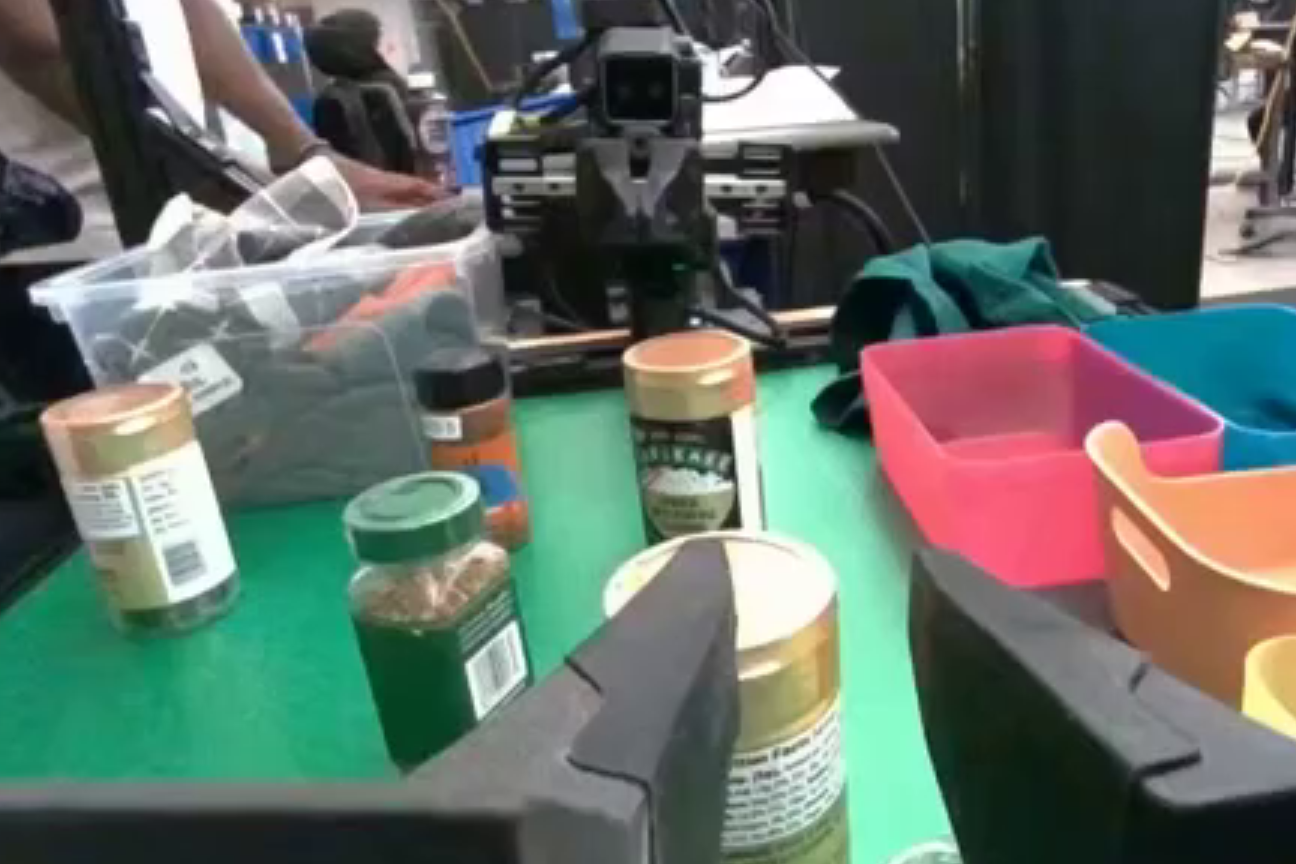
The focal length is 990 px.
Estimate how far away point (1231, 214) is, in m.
4.52
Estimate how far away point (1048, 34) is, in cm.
218.5
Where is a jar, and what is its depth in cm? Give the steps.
Location: (430, 592)
Opposite edges: (359, 636), (515, 594)
Span in the image = sqrt((515 - 359)^2 + (636 - 594)^2) = 162 px
Physical span: about 5.2 cm
Distance from the camera = focal length * physical span / span in the image = 990 * 5.2 / 162 = 31.8 cm
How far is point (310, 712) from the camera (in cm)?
39.8
